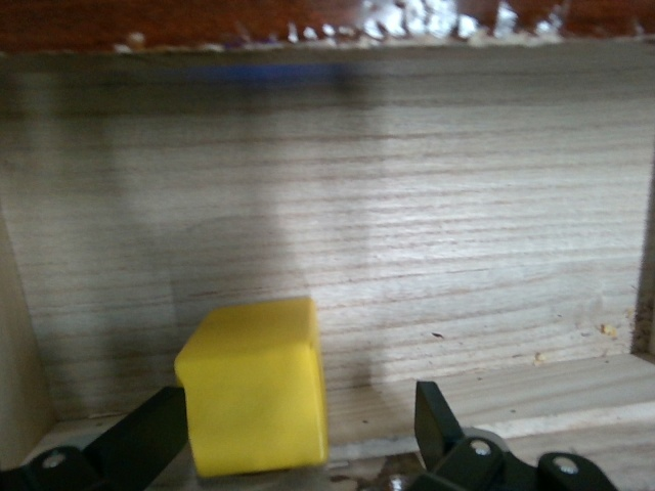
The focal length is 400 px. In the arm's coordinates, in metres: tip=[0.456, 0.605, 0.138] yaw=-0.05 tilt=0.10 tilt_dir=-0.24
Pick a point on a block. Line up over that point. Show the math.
Block: at (257, 383)
Going straight down, the gripper lands at: (304, 391)
Gap right in the image ≈ -0.017 m
Gap up in the image ≈ 0.014 m
Image right, in the arm's axes = (cos(yaw), sin(yaw)) = (cos(-0.05), sin(-0.05)) = (0.999, -0.050)
Image up, in the arm's axes = (-sin(yaw), cos(yaw)) = (0.050, 0.999)
Move = gap right × image right + gap up × image up = -0.017 × (0.999, -0.050) + 0.014 × (0.050, 0.999) = (-0.016, 0.015) m
Target = tip + move = (0.456, 0.605) + (-0.016, 0.015) = (0.440, 0.620) m
Length of the move = √((-0.016)² + 0.015²) = 0.022 m
Lined up before the move (within 0.02 m)? 0.022 ≥ 0.02, so no
